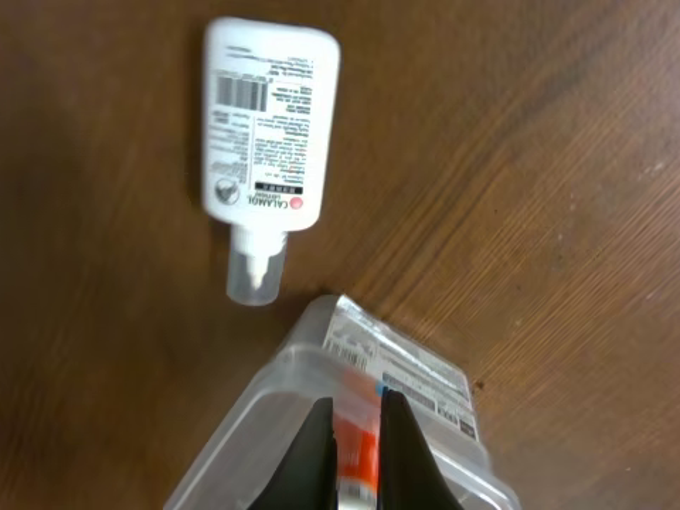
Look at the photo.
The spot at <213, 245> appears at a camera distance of 28.2 cm.
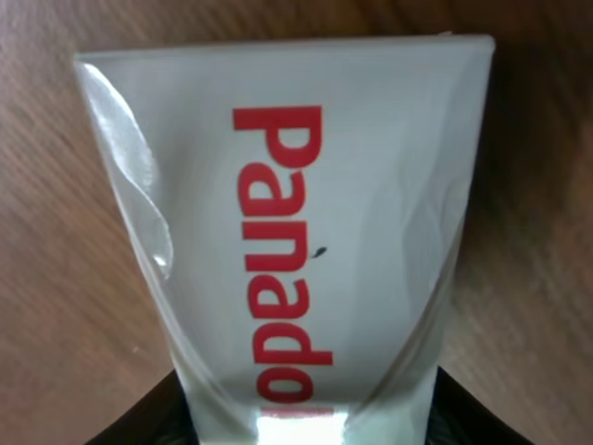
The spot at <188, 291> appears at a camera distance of 6.4 cm.
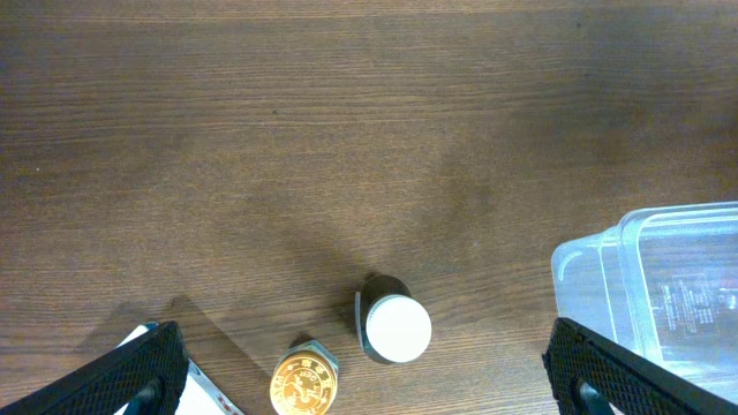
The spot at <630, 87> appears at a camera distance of 34.5 cm.
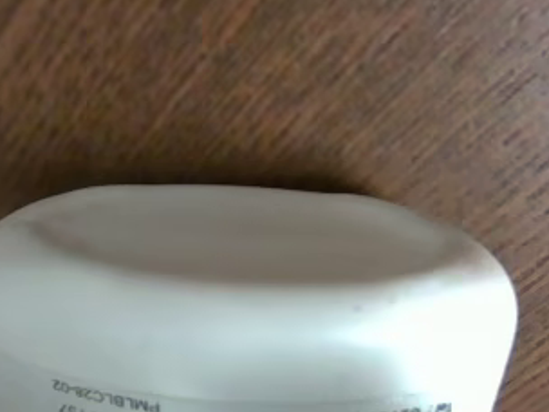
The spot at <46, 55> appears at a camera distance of 7.3 cm.
